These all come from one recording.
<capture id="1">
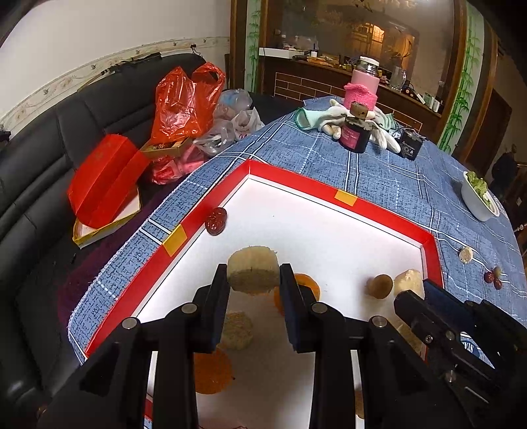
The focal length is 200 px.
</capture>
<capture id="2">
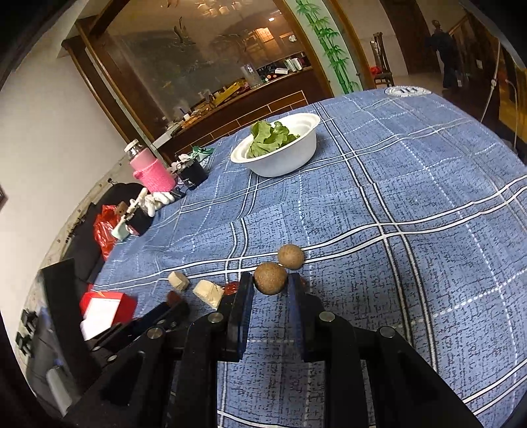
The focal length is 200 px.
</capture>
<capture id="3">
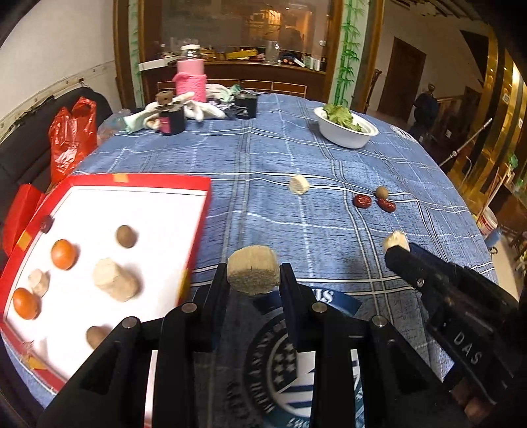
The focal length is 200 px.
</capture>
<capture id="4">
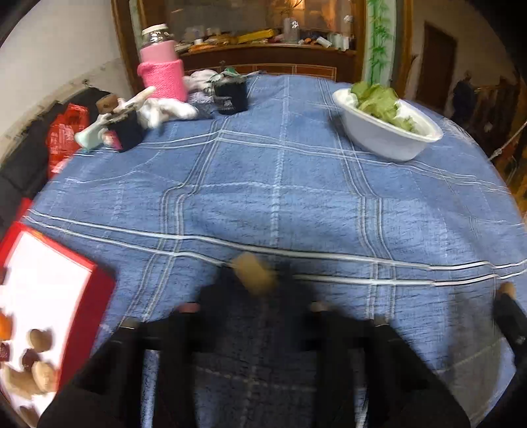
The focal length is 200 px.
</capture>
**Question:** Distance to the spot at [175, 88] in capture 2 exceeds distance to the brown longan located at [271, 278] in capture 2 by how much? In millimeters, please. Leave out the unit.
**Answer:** 974

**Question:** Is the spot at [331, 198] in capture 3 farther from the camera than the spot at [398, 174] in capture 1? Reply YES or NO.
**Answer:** NO

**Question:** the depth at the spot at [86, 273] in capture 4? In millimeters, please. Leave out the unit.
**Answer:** 104

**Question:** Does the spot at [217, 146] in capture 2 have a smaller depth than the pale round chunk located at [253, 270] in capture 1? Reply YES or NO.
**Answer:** NO

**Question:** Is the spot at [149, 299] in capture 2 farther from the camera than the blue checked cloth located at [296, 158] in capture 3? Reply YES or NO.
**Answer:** NO

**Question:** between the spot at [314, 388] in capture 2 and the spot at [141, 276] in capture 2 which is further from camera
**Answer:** spot at [141, 276] in capture 2

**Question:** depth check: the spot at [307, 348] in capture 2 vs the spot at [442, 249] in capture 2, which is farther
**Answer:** spot at [442, 249] in capture 2

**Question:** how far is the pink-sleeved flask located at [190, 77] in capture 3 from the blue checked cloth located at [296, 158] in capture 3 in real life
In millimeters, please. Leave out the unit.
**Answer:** 338

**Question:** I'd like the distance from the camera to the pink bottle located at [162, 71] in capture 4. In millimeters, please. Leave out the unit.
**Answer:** 268

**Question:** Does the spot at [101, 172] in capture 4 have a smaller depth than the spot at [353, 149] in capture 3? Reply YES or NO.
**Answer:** YES

